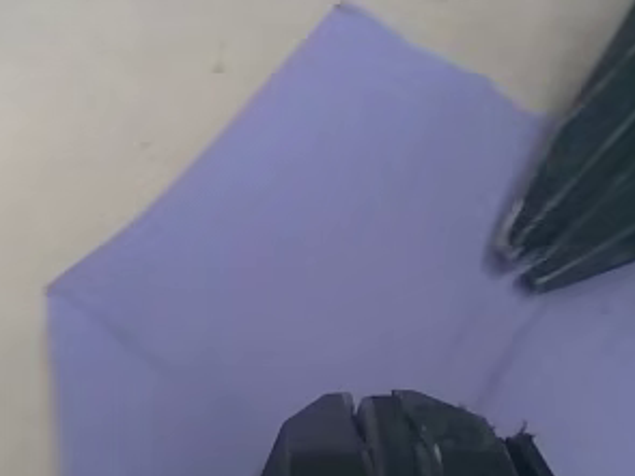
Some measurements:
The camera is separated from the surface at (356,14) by 5.5 in.
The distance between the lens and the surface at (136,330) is 4.1 in.
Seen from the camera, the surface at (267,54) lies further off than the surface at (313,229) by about 0.8 in.
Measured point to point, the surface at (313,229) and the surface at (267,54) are 1.3 in apart.
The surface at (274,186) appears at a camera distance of 4.7 in.
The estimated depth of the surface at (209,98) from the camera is 5.1 in.
